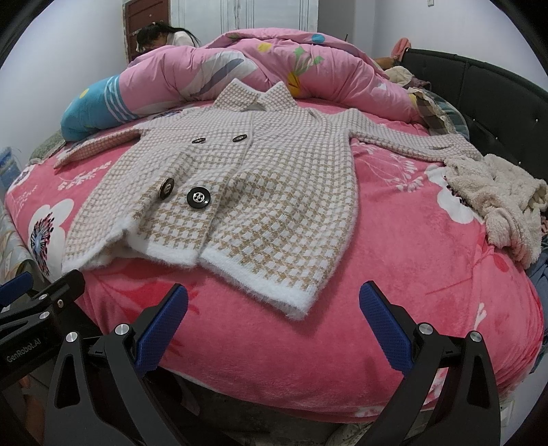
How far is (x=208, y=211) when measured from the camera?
0.724 feet

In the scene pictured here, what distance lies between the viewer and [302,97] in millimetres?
671

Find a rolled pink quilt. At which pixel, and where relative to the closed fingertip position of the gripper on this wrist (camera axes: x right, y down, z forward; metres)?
(274, 72), offset (0.008, -0.584, 0.476)

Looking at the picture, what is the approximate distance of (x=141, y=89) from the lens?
0.560 meters

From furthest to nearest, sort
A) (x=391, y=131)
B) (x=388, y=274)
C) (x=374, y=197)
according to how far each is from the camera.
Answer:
(x=391, y=131)
(x=374, y=197)
(x=388, y=274)

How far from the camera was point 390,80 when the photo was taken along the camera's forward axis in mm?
606

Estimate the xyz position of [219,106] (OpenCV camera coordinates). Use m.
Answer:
(-0.153, -0.350, 0.530)

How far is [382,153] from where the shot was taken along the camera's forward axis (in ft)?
1.067

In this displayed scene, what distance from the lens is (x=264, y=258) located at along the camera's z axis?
196 mm

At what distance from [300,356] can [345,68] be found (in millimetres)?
786

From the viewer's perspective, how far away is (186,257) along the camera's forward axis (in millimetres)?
187

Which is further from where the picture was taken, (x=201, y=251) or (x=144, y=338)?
(x=201, y=251)

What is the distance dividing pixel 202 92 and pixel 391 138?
0.701m

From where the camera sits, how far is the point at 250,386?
138mm

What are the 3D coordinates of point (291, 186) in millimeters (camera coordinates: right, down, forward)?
(22, -47, 238)

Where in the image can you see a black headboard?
(480, 100)

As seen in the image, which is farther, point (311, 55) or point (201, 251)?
point (311, 55)

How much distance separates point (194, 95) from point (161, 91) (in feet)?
0.461

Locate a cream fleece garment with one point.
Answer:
[497,199]

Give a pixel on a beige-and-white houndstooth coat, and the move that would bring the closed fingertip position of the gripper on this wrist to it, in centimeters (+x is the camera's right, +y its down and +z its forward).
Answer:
(260, 192), offset (-1.4, -7.6, 10.9)

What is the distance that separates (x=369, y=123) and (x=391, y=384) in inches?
19.81
